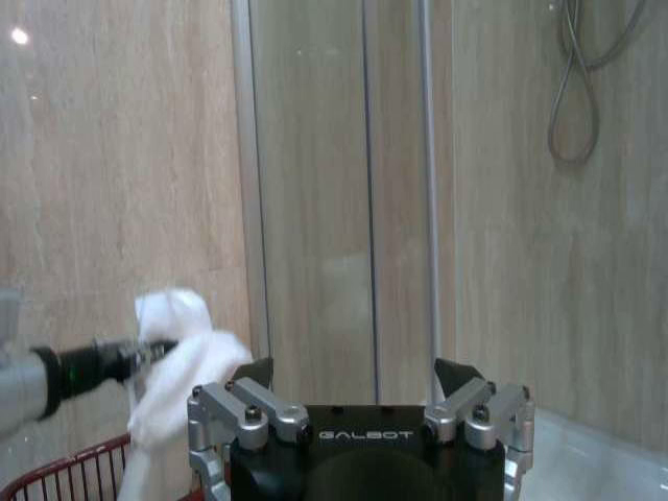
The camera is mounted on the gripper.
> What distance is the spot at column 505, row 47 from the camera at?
109 cm
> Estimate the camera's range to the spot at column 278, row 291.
72 cm
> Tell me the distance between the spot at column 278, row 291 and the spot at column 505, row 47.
94 cm
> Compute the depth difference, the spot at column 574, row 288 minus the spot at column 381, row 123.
50 cm
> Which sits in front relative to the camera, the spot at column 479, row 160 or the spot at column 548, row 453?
the spot at column 548, row 453
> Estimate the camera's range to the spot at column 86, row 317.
62 cm
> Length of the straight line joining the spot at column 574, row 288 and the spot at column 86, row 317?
120 cm
